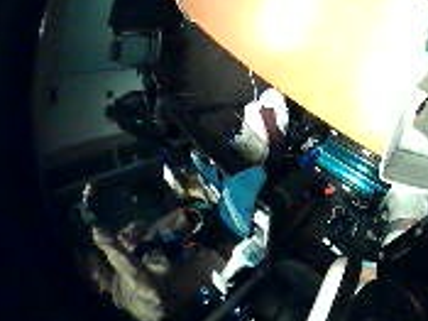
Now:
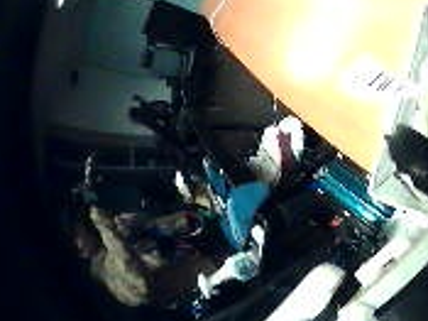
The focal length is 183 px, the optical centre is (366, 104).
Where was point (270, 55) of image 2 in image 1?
[245, 29]
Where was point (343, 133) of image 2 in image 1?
[335, 110]
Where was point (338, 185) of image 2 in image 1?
[331, 157]
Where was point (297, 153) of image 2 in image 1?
[282, 127]
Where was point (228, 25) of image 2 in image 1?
[195, 0]
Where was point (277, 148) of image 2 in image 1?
[261, 123]
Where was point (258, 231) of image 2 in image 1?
[260, 216]
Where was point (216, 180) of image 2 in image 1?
[207, 170]
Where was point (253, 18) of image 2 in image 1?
out of view
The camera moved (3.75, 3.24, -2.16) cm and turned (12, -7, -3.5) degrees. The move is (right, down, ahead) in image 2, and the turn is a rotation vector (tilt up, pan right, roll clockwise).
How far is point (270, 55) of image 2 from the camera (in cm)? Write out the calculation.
Same point in image 1: (245, 29)
Lens distortion: too large to triangulate
Estimated depth: about 67.1 cm
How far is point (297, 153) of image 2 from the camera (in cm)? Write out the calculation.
Same point in image 1: (282, 127)
Lens distortion: too large to triangulate
Estimated depth: about 115.4 cm
